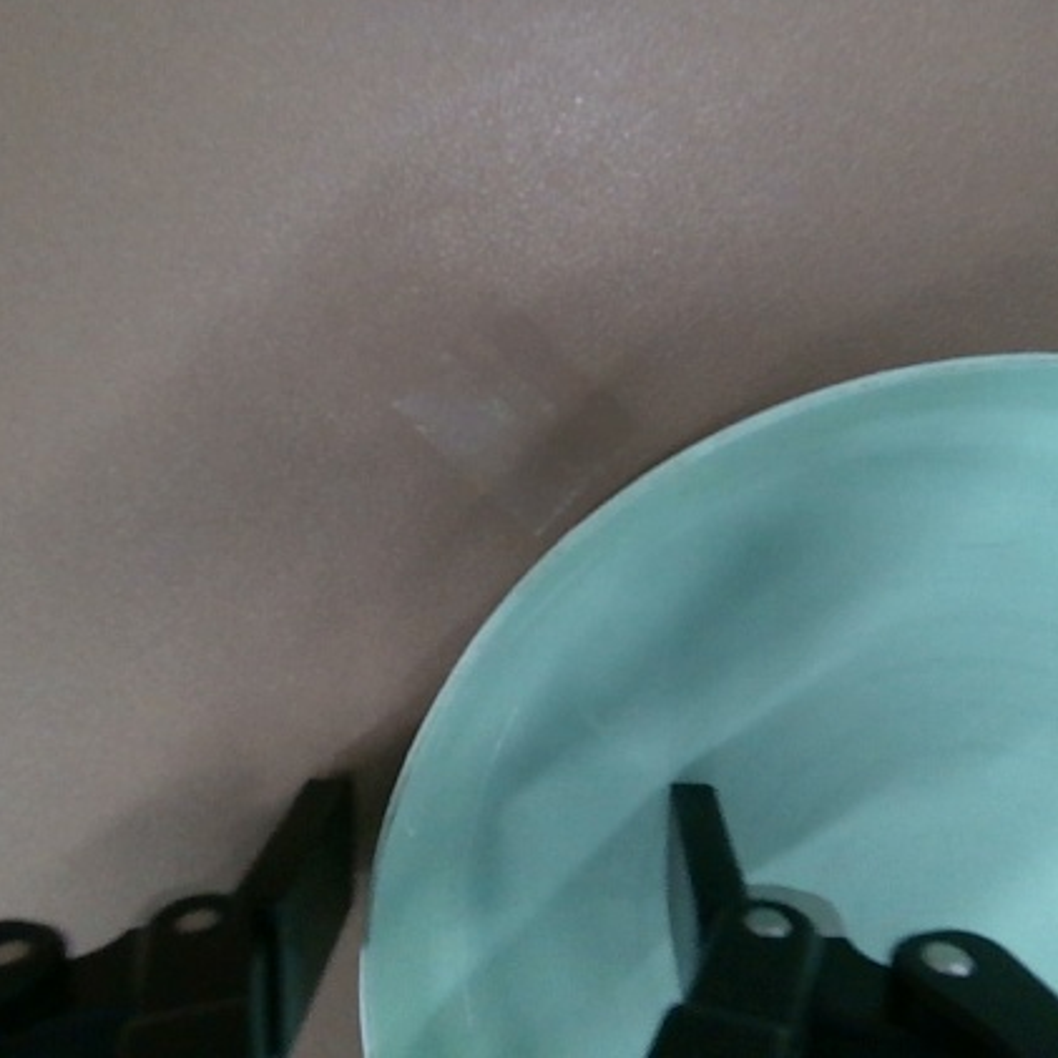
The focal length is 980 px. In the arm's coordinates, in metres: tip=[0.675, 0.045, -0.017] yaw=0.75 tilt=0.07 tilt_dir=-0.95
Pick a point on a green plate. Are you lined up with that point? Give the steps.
Green plate: pixel (996, 632)
Spot straight below the gripper: (504, 833)
Gap right in the picture ≈ 0.076 m
Gap up in the picture ≈ 0.038 m
Picture right, in the arm's axes = (cos(yaw), sin(yaw)) = (cos(0.75), sin(0.75)) = (0.732, 0.682)
Picture up, in the arm's axes = (-sin(yaw), cos(yaw)) = (-0.682, 0.732)
Move = gap right × picture right + gap up × picture up = 0.076 × (0.732, 0.682) + 0.038 × (-0.682, 0.732) = (0.030, 0.080) m
Goal = tip + move = (0.675, 0.045) + (0.030, 0.080) = (0.705, 0.125) m
Distance to move = √(0.030² + 0.080²) = 0.085 m
Lined up (within 0.02 m)? 0.085 ≥ 0.02, so no
